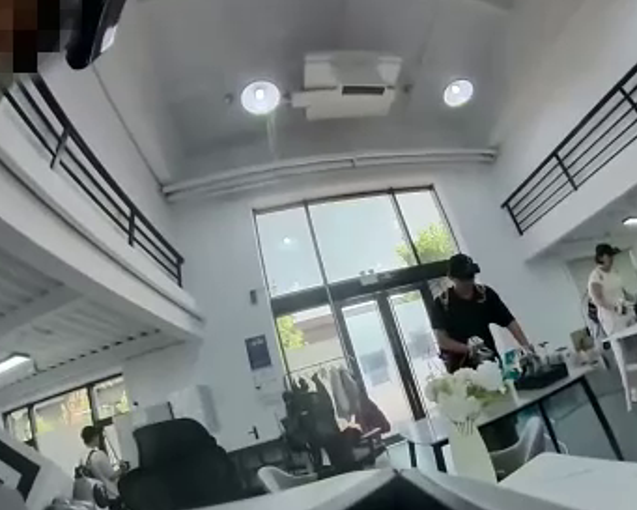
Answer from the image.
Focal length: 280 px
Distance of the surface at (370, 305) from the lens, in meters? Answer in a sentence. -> From where the picture was taken, the surface at (370, 305) is about 4.543 m away.
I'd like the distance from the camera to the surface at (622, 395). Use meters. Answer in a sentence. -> The camera sees the surface at (622, 395) at a depth of 1.558 m.
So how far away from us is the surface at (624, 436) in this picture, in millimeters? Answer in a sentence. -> The distance between the lens and the surface at (624, 436) is 951 mm.
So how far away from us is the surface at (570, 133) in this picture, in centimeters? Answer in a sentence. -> From the viewpoint of this photo, the surface at (570, 133) is 321.6 cm away.
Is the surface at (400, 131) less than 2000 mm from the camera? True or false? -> False
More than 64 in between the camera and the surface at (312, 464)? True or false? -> True
